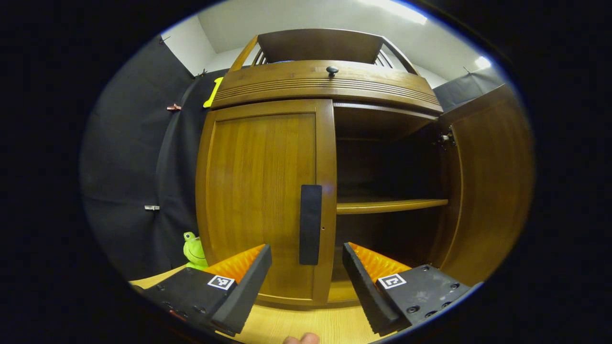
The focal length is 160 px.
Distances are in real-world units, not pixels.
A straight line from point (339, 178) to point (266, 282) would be 50.7 centimetres long.
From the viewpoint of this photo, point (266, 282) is 25.4 centimetres away.
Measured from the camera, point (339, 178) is 62.8 centimetres away.
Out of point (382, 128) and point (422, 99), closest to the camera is point (422, 99).
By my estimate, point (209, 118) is 28.1 centimetres from the camera.
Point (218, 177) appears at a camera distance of 27.2 centimetres.
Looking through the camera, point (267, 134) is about 27.5 centimetres away.
